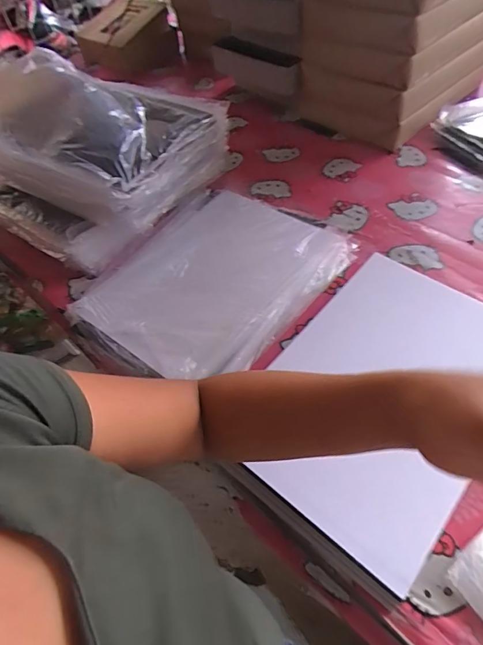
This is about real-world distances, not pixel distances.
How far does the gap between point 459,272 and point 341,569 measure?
49.1 cm

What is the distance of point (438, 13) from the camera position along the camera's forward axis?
0.76 metres

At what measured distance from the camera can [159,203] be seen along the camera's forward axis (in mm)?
746

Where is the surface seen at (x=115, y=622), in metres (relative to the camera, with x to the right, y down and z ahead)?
(-0.055, 0.132, 0.184)

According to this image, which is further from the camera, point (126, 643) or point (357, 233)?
point (357, 233)

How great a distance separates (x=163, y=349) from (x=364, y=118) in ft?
2.26

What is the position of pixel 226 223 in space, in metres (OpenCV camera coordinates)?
(-0.027, -0.185, 0.783)

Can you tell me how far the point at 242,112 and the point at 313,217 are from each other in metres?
0.53

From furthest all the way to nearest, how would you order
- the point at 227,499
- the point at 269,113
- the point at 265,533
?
the point at 227,499 > the point at 269,113 > the point at 265,533

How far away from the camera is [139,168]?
703mm

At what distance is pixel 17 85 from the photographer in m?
0.87

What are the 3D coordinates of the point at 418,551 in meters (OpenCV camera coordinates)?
(0.171, 0.221, 0.404)

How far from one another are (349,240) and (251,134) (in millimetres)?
461

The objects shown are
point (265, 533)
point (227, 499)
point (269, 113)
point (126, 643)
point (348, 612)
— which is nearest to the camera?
point (126, 643)

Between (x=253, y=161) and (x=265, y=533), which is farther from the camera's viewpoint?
(x=253, y=161)

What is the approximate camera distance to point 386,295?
0.59 meters

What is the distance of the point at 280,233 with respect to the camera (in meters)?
0.75

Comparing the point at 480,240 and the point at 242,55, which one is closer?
the point at 480,240

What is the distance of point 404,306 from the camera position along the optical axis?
58.6 centimetres

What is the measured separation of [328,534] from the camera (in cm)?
42.0

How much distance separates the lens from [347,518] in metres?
0.43

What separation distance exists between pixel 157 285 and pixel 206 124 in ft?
1.09

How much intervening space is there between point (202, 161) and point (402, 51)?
1.377 feet
